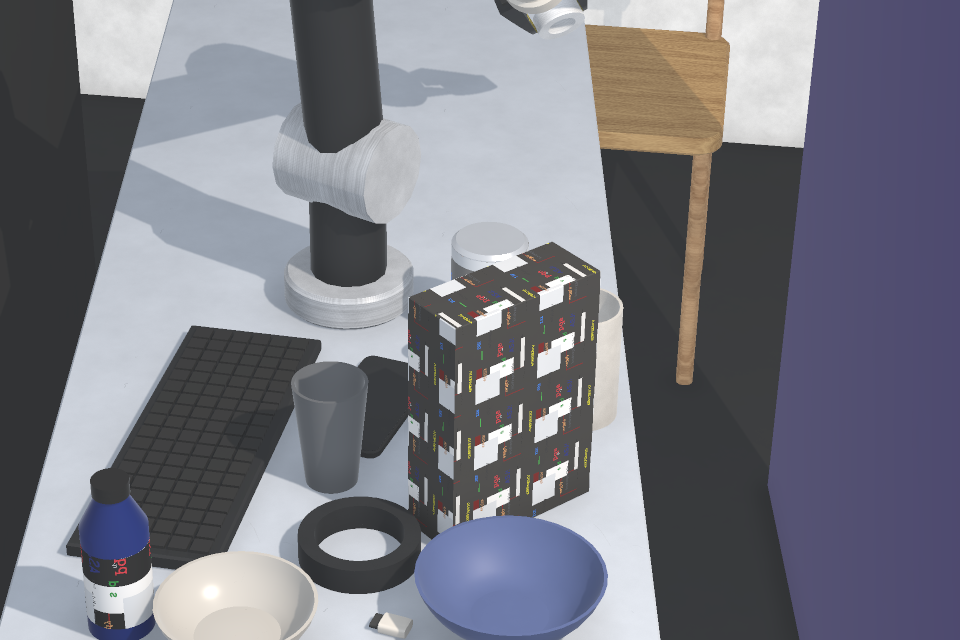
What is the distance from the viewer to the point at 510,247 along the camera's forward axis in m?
2.069

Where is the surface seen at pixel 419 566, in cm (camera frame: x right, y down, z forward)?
(-4.9, 19.8, 175.5)

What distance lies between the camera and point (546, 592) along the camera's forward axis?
1.793 meters

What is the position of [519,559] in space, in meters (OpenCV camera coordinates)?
(0.033, 0.199, 1.811)

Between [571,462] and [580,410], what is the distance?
5.2 centimetres

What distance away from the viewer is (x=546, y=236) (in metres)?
2.313

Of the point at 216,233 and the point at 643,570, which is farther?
the point at 216,233

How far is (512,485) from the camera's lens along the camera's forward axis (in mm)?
1850

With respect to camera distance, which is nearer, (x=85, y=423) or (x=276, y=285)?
(x=85, y=423)

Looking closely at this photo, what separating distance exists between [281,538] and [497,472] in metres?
0.195

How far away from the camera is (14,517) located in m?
2.607

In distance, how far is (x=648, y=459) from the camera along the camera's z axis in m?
3.466

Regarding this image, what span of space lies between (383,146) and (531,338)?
0.356 m

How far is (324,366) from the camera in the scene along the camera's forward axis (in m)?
1.906

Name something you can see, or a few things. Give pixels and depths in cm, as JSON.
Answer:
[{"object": "keyboard", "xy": [209, 438], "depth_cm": 195.2}]

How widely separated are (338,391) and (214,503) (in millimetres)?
148

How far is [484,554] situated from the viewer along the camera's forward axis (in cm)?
180.9

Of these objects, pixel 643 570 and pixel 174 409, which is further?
pixel 174 409
